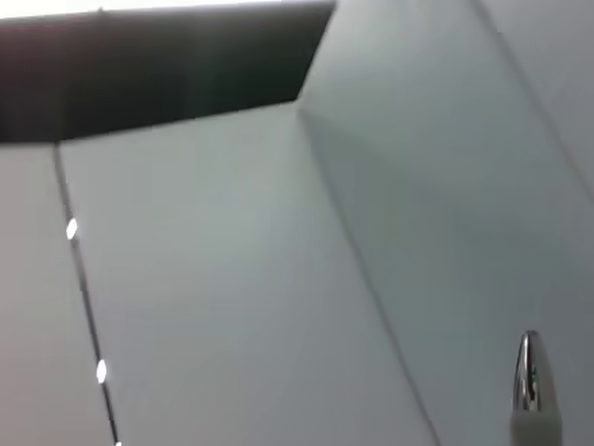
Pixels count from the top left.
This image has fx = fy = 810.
> Identify whichever of the spot at pixel (407, 275) and the spot at pixel (325, 130) lies farther from the camera. Answer in a sentence.
The spot at pixel (325, 130) lies farther out.
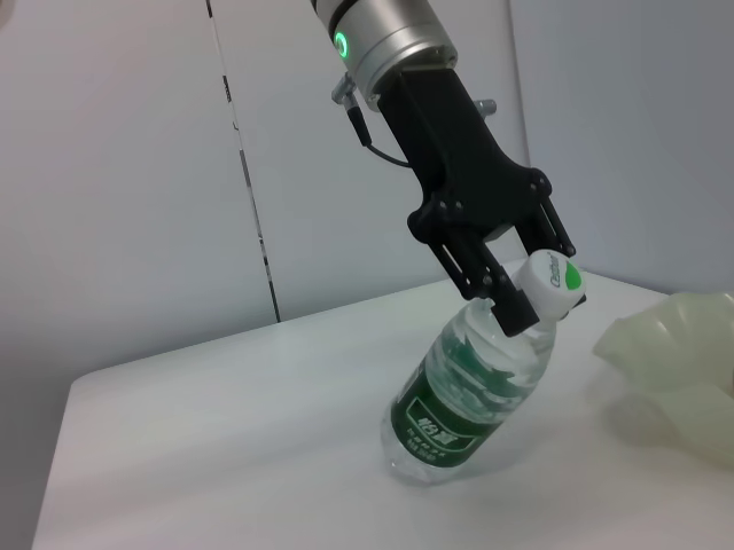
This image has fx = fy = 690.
> Identify whichever of the spot at pixel (468, 435) and the spot at pixel (598, 240) lies farther from the camera. Answer in a sentence.
The spot at pixel (598, 240) lies farther out.
